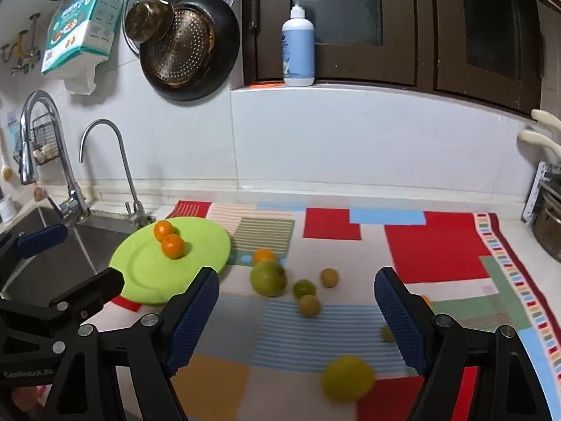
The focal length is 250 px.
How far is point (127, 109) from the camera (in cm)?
46.1
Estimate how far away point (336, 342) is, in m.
0.250
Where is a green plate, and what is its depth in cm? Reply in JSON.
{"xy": [153, 277], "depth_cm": 32.8}
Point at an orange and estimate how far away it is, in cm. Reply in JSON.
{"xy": [173, 243], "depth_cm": 36.3}
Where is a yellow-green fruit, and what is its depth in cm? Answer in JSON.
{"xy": [347, 379], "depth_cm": 17.2}
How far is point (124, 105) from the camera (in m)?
0.458
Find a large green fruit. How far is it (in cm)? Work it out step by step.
Pixel: (267, 273)
Endpoints: (250, 278), (286, 278)
Size in the image = 286 - 250 = 36 px
Real size ≈ 4.6 cm
Depth = focal length · real size / size in the image = 250 · 4.6 / 36 = 31.9 cm
